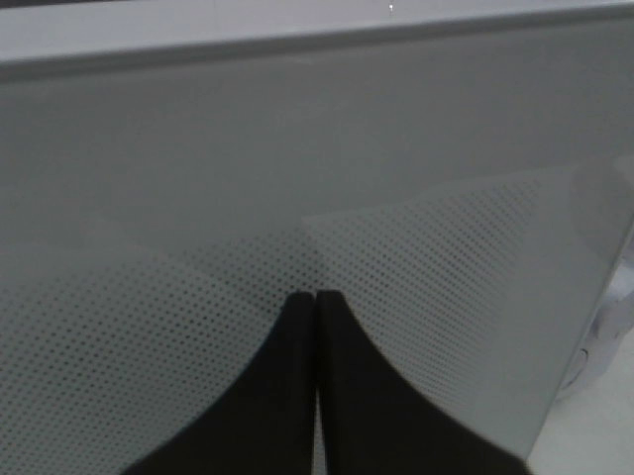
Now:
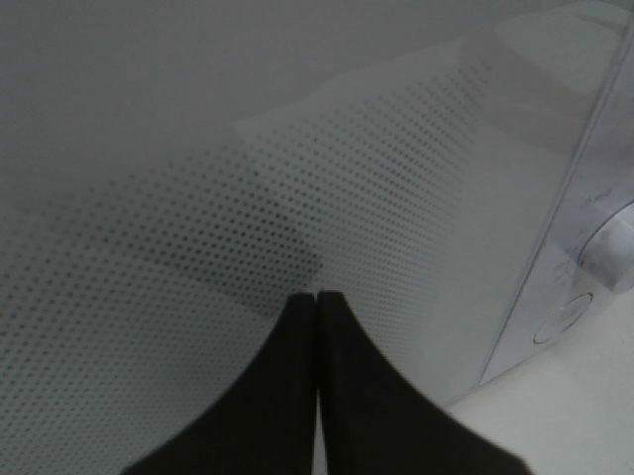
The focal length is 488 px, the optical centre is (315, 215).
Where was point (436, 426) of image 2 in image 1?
on the gripper
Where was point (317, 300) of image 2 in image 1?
on the gripper
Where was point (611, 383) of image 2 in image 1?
[590, 428]
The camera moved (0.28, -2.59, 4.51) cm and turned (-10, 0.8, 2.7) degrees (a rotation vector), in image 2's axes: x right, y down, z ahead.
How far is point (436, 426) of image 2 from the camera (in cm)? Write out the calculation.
Match in image 1: it moves with the camera, so can't triangulate
Depth ~ 6.6 cm
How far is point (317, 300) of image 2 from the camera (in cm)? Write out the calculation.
Match in image 1: it moves with the camera, so can't triangulate
Depth ~ 11.2 cm
